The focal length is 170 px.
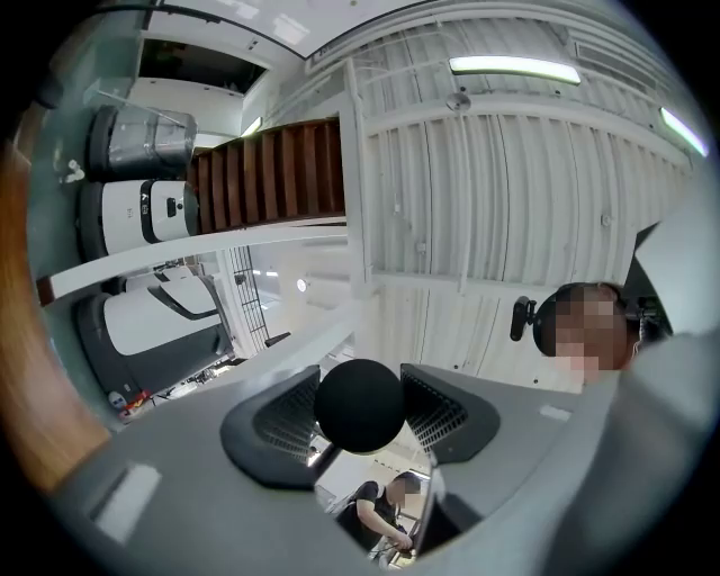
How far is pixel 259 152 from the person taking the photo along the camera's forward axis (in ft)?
5.388

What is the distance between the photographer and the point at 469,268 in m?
1.460

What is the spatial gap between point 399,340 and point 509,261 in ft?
5.034

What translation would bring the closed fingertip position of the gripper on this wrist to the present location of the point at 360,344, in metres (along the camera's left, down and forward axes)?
(-0.019, 0.667, 1.904)

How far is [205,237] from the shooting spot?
0.726m

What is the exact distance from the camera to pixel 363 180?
1.520 meters

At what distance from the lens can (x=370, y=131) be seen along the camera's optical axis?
143.7 cm

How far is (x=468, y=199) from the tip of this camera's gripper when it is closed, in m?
1.522

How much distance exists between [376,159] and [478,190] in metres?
1.115

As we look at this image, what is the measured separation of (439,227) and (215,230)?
2809 millimetres

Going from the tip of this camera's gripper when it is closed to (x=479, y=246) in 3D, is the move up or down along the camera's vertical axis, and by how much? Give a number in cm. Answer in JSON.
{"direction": "up", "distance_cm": 41.8}

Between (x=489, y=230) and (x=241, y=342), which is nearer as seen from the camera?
(x=489, y=230)

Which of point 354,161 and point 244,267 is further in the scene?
point 244,267

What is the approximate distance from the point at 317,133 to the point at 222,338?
236.3 cm

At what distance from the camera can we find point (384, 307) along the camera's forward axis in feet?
6.983

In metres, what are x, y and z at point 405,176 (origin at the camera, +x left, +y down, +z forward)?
(-0.483, -1.129, 1.526)

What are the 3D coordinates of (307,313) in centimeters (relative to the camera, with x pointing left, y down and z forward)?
(206.5, 110.9, 671.6)

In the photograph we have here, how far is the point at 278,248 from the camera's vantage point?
20.899ft

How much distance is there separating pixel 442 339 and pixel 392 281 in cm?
91.4

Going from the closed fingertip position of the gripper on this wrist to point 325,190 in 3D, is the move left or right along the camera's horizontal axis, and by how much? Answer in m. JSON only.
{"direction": "left", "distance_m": 0.390}

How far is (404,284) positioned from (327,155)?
5.547 feet

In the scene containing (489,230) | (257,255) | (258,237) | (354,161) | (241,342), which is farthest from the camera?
(257,255)

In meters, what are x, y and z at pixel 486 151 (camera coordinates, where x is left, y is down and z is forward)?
(-1.146, -1.209, 1.056)

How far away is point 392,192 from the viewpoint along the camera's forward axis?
1.656 meters

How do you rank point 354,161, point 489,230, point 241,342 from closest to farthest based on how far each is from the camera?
point 489,230 → point 354,161 → point 241,342

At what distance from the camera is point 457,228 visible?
1.428 m

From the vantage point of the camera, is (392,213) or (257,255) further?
(257,255)
